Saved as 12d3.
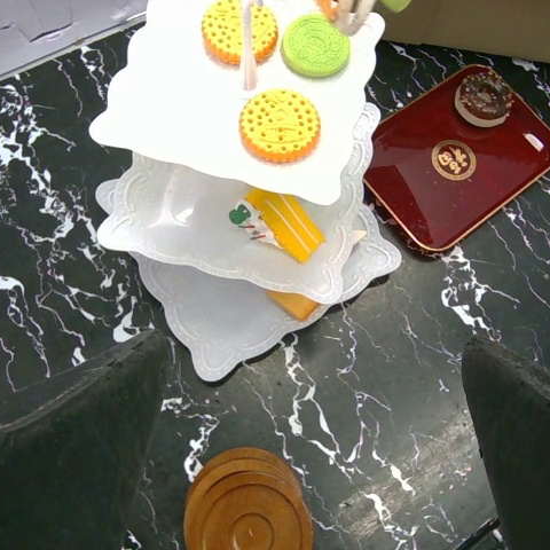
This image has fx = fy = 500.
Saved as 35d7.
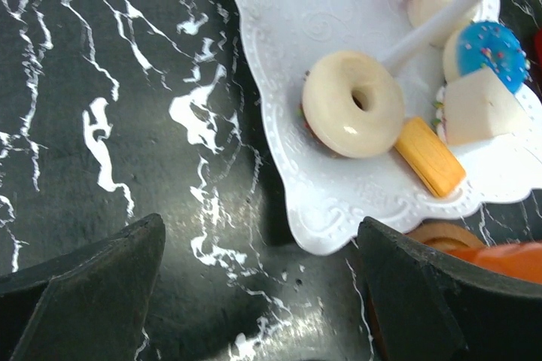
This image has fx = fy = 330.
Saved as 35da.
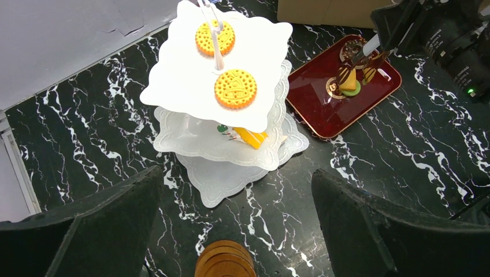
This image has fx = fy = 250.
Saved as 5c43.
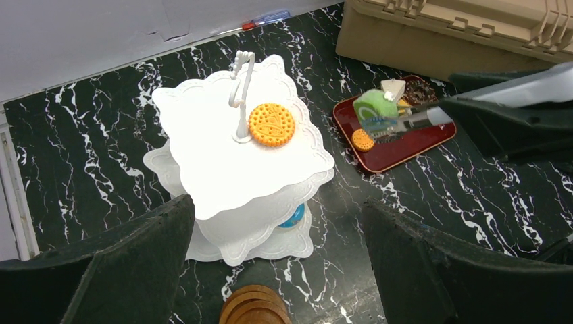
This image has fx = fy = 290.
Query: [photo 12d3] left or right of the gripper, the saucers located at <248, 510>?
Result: Left.
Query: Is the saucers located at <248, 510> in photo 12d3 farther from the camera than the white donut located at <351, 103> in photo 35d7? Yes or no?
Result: Yes.
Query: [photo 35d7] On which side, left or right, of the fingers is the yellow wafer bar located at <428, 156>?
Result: Right.
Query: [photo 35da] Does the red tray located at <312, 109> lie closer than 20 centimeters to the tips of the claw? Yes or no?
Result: No.
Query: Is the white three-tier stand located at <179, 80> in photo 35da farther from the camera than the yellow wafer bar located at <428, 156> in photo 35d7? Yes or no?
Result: Yes.
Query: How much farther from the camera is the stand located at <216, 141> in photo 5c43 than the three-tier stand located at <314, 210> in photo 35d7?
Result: 11.1 centimeters.
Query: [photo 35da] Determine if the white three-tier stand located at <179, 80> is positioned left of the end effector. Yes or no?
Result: Yes.
